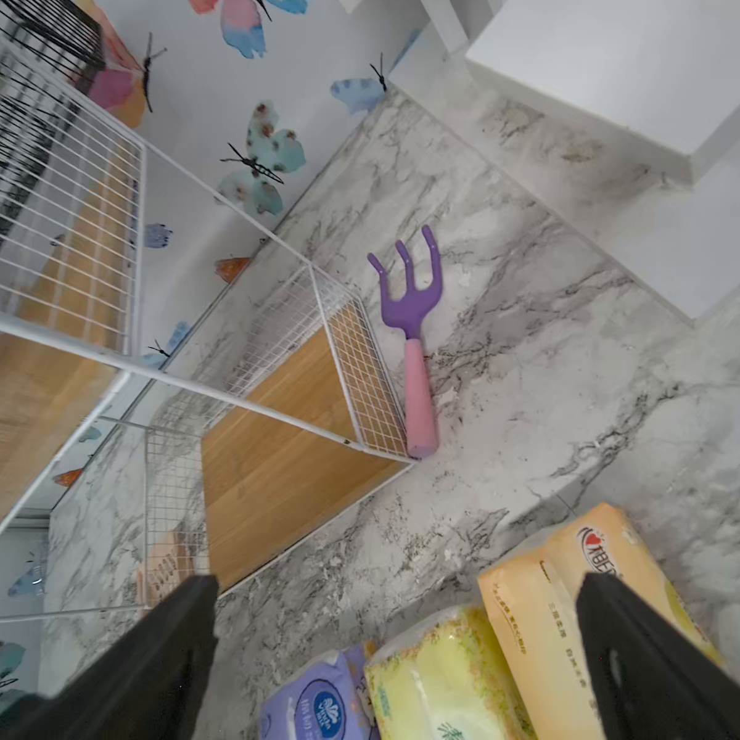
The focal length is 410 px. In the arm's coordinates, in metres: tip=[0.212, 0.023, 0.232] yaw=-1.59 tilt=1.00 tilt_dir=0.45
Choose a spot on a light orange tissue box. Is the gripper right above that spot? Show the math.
Light orange tissue box: at (530, 584)
Spot straight below the gripper: (592, 569)
Offset right in the picture ≈ -0.023 m
Offset up in the picture ≈ -0.006 m
Picture right, in the arm's axes = (cos(yaw), sin(yaw)) = (cos(-1.59), sin(-1.59)) = (-0.019, -1.000)
Picture up, in the arm's axes = (-sin(yaw), cos(yaw)) = (1.000, -0.019)
Move = offset right × picture right + offset up × picture up = -0.023 × (-0.019, -1.000) + (-0.006) × (1.000, -0.019) = (-0.006, 0.023) m
Target = tip + move = (0.212, 0.023) + (-0.006, 0.023) = (0.206, 0.046) m
Distance to move = √((-0.006)² + 0.023²) = 0.024 m
Lined up (within 0.02 m)? 0.024 ≥ 0.02, so no
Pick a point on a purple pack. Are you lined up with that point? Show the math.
Purple pack: at (320, 707)
Spot straight below the gripper: (592, 569)
Offset right in the picture ≈ -0.179 m
Offset up in the picture ≈ -0.087 m
Picture right, in the arm's axes = (cos(yaw), sin(yaw)) = (cos(-1.59), sin(-1.59)) = (-0.019, -1.000)
Picture up, in the arm's axes = (-sin(yaw), cos(yaw)) = (1.000, -0.019)
Move = offset right × picture right + offset up × picture up = -0.179 × (-0.019, -1.000) + (-0.087) × (1.000, -0.019) = (-0.084, 0.181) m
Target = tip + move = (0.212, 0.023) + (-0.084, 0.181) = (0.128, 0.204) m
Distance to move = √((-0.084)² + 0.181²) = 0.200 m
Lined up (within 0.02 m)? 0.200 ≥ 0.02, so no
